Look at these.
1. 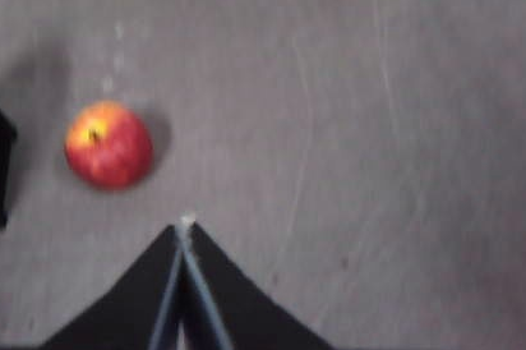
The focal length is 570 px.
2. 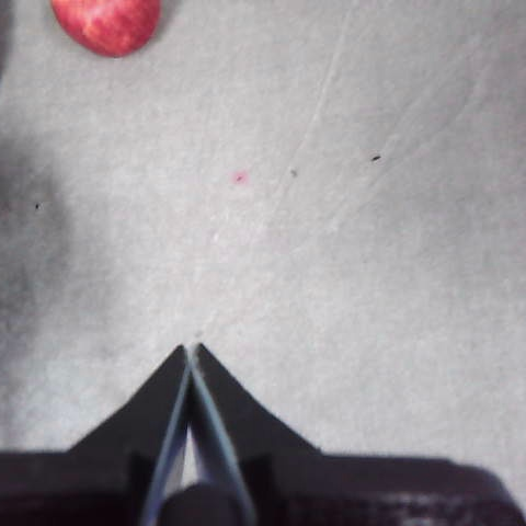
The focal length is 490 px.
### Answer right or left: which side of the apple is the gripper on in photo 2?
right

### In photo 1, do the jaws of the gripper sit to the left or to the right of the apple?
right

